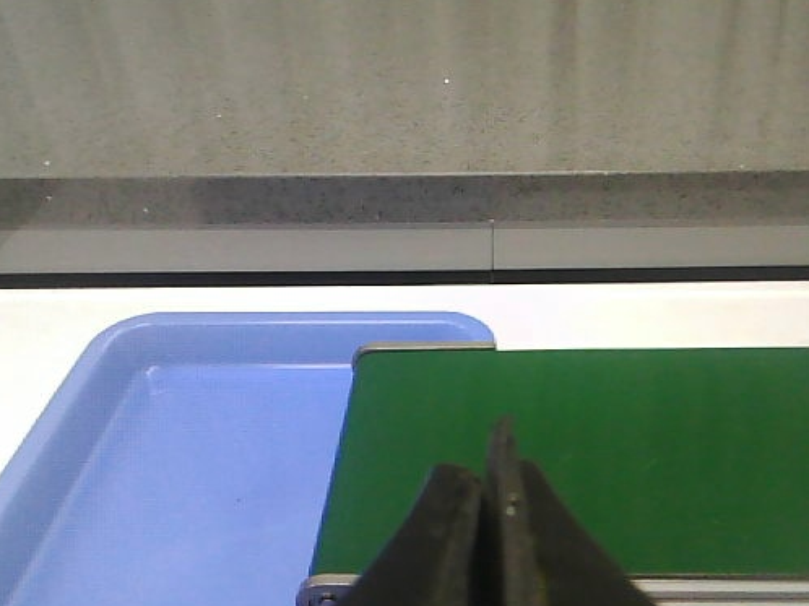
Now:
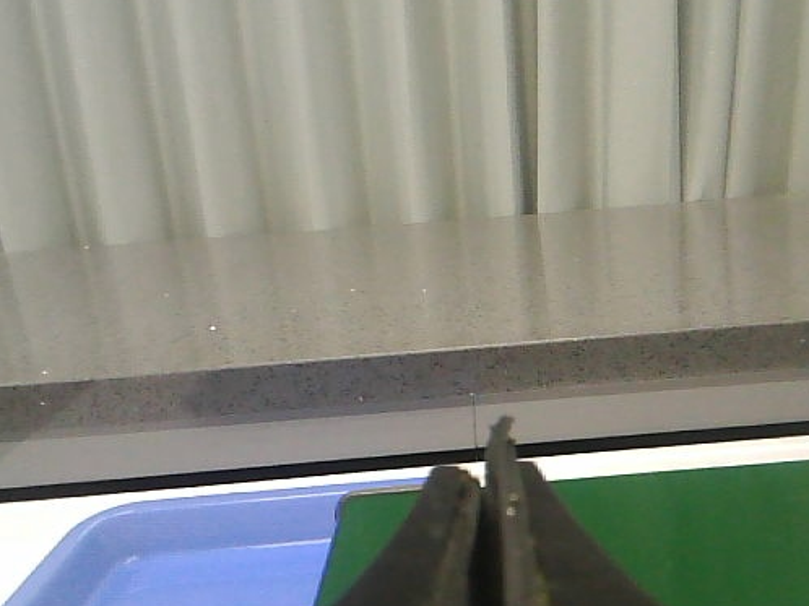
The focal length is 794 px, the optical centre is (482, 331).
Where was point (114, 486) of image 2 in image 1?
[129, 282]
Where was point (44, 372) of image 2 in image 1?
[46, 163]
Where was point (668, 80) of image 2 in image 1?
out of view
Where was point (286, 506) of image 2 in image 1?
[303, 331]
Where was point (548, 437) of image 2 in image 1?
[568, 265]
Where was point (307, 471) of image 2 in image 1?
[322, 281]
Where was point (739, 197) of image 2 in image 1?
out of view
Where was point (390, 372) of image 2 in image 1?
[409, 193]
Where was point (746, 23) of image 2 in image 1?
out of view
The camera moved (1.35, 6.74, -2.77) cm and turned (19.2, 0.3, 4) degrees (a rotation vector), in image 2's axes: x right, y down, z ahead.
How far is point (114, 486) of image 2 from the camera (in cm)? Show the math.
Same point in image 1: (129, 282)
Lens distortion: small
With the camera's turn undone = (129, 282) rotated by (-19.2, -0.3, -4) degrees = (116, 580)
Parallax in y = 580 − 486 = 94 px
Pixels from centre = 580 − 331 = 249 px
Depth = (focal length × move down − pixels from centre × move ahead) ÷ parallax = (794 × 6.74 − 249 × (-2.77)) ÷ 94 = (5351.56 − (-689.73)) ÷ 94 = 6041.29 ÷ 94 = 64.3 cm
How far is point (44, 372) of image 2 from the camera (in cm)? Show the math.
Same point in image 1: (46, 163)
Lens distortion: small
With the camera's turn undone = (46, 163) rotated by (-19.2, -0.3, -4) degrees = (43, 463)
Parallax in y = 463 − 372 = 91 px
Pixels from centre = 463 − 331 = 132 px
Depth = (focal length × move down − pixels from centre × move ahead) ÷ parallax = (794 × 6.74 − 132 × (-2.77)) ÷ 91 = (5351.56 − (-365.64)) ÷ 91 = 5717.2 ÷ 91 = 62.8 cm
